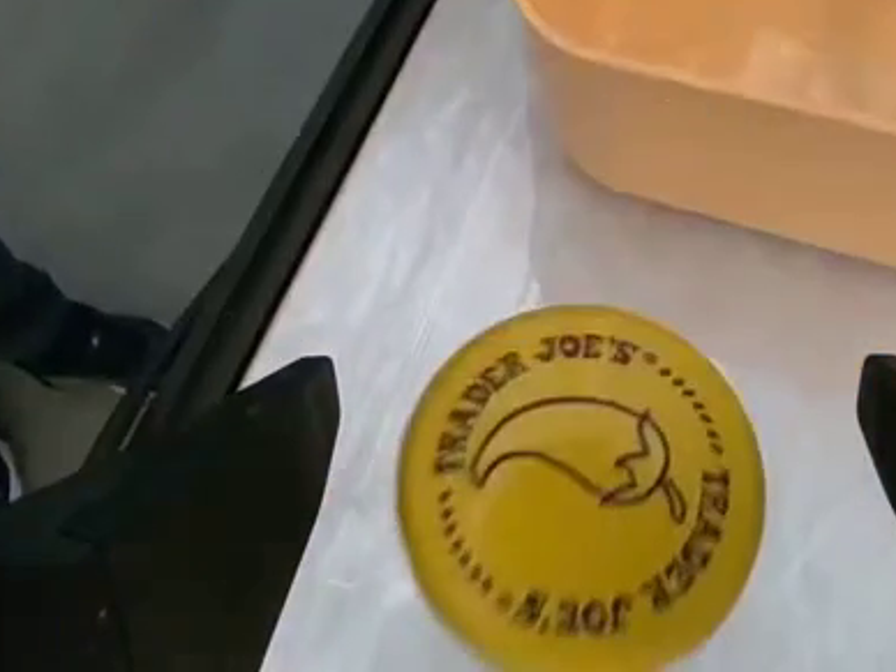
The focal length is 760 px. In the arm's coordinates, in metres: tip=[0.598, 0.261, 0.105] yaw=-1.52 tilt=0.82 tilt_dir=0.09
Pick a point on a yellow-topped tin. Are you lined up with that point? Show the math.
Yellow-topped tin: at (578, 483)
Going straight down, the gripper lands at: (609, 383)
Gap right in the picture: about -0.005 m
Gap up in the picture: about -0.015 m
Picture right, in the arm's axes = (cos(yaw), sin(yaw)) = (cos(-1.52), sin(-1.52)) = (0.051, -0.999)
Picture up, in the arm's axes = (-sin(yaw), cos(yaw)) = (0.999, 0.051)
Move = gap right * picture right + gap up * picture up = -0.005 * (0.051, -0.999) + (-0.015) * (0.999, 0.051) = (-0.015, 0.004) m
New position = tip + move = (0.598, 0.261) + (-0.015, 0.004) = (0.583, 0.265) m
Distance to move = sqrt((-0.015)^2 + 0.004^2) = 0.016 m
Lined up (within 0.02 m)? 0.016 < 0.02, so yes
